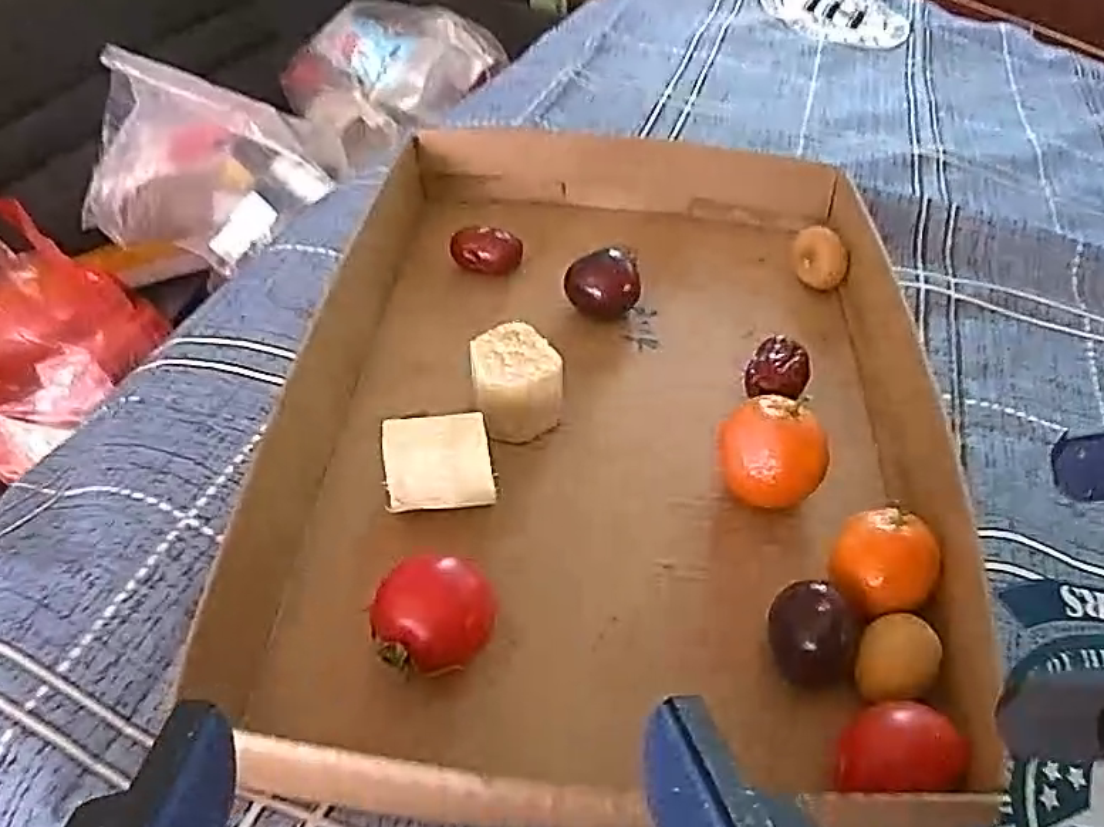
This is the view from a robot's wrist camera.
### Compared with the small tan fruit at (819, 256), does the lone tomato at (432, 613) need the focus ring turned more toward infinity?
No

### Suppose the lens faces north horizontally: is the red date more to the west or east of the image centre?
East

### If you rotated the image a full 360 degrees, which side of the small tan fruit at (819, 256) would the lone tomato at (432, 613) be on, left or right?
Left

